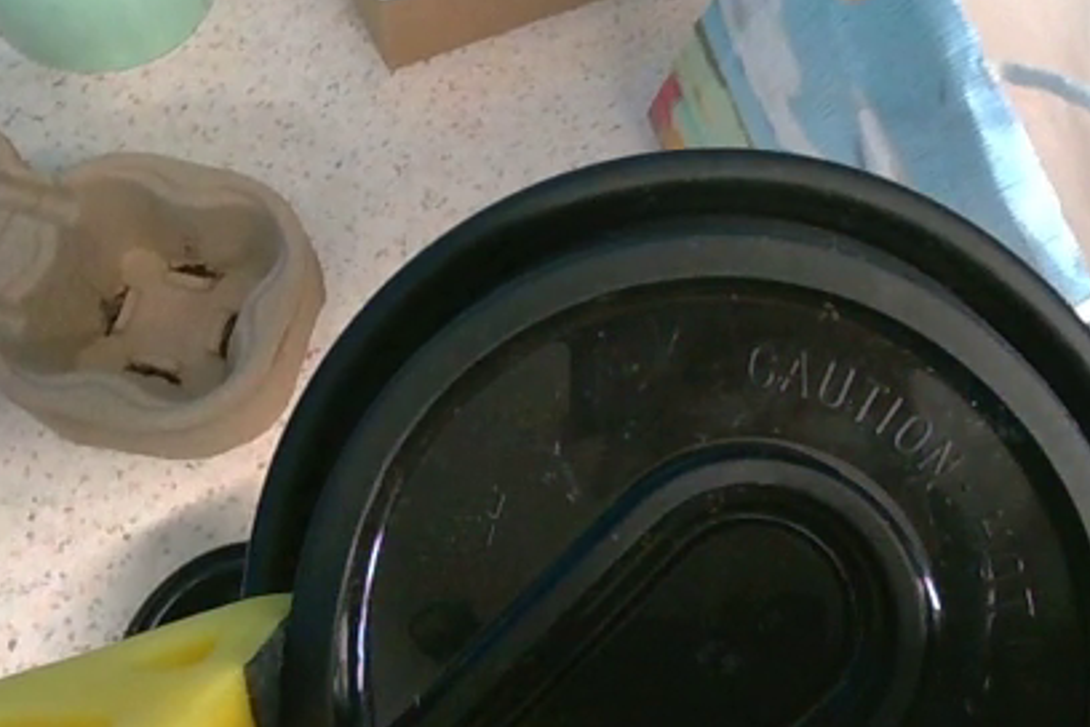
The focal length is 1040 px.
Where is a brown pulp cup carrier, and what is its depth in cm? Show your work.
Pixel: (132, 292)
Edge pixels: (35, 416), (94, 161)
Apparent span = √((94 − 35)² + (416 − 161)²) = 262 px
Actual span ≈ 9.9 cm
Depth = focal length × actual span ÷ apparent span = 1040 × 9.9 ÷ 262 = 39.3 cm
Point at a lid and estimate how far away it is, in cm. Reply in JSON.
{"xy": [719, 570], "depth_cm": 8.7}
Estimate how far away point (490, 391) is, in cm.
8.8
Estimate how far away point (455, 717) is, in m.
0.081
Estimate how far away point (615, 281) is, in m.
0.087
